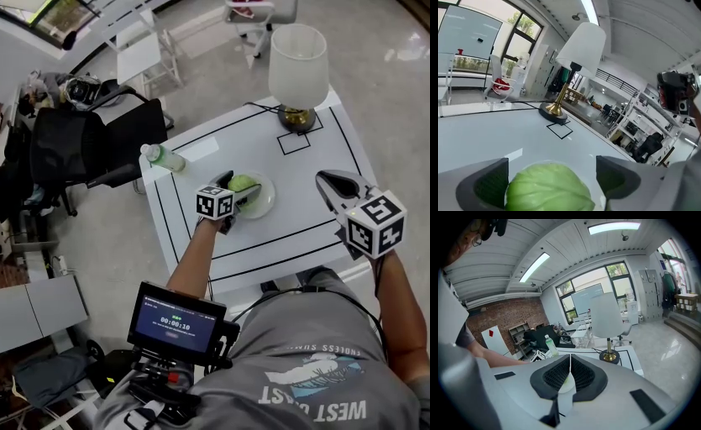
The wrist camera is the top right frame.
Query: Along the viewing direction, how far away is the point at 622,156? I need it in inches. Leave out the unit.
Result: 14.0
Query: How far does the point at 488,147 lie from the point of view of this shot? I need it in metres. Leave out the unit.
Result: 0.101
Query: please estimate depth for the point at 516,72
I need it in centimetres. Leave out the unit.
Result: 199.3
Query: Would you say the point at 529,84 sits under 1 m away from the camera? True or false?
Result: false
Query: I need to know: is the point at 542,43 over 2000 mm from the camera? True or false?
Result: true
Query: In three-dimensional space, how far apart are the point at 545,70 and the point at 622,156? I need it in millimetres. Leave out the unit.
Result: 3001
